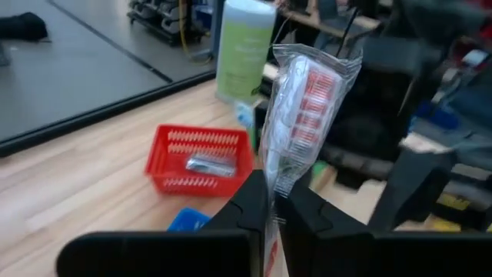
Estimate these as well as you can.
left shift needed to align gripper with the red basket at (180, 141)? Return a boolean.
True
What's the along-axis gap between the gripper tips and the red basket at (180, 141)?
About 304 mm
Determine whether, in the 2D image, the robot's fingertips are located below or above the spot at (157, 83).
Below
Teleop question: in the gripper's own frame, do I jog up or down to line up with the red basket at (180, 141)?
Down
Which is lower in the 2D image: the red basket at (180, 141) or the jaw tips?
The jaw tips
